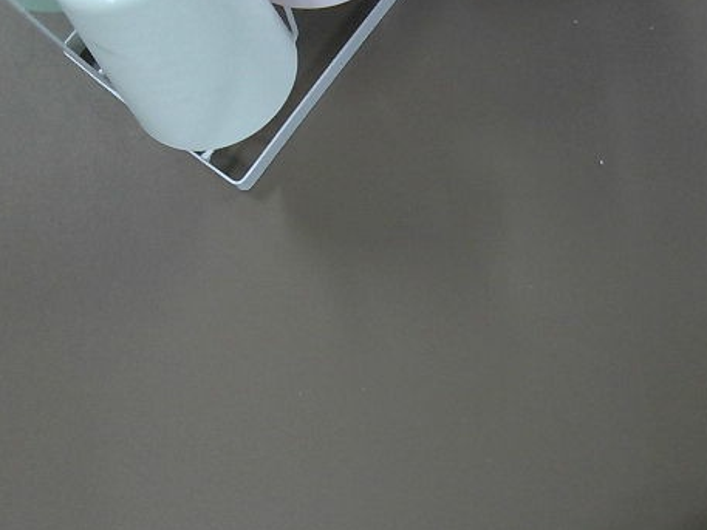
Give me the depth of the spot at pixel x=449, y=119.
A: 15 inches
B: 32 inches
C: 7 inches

A

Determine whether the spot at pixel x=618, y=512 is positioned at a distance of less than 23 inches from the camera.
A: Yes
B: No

A

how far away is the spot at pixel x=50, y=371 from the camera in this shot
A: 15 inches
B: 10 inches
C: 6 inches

A

